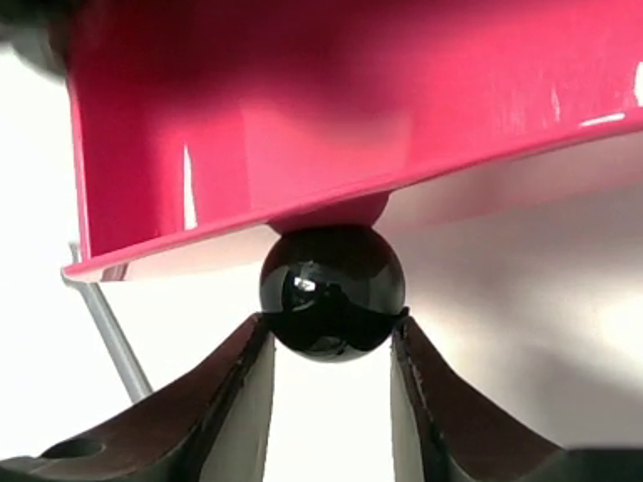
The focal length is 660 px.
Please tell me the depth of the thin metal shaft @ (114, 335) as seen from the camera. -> It's roughly 373 millimetres from the lens.
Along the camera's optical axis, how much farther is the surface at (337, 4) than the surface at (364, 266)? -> The surface at (337, 4) is farther by 36 millimetres.
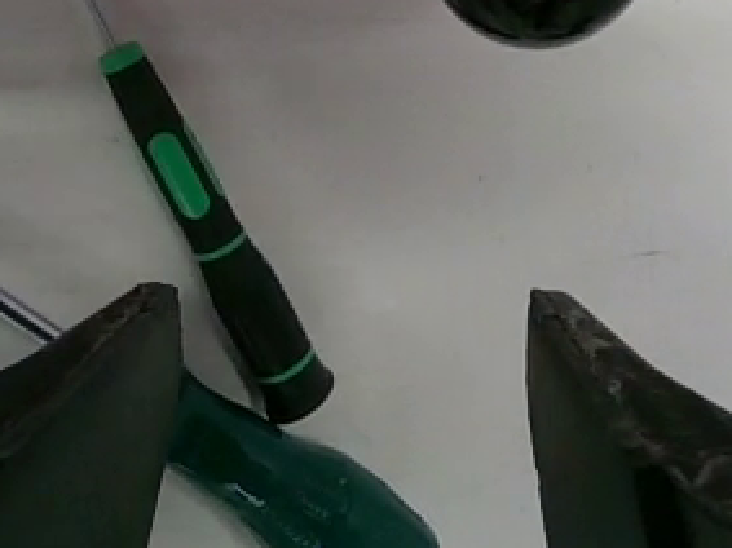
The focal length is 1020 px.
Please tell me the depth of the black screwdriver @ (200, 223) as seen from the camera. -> It's roughly 230 millimetres from the lens.
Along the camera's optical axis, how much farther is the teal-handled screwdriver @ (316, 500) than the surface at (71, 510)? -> The teal-handled screwdriver @ (316, 500) is farther by 148 millimetres.
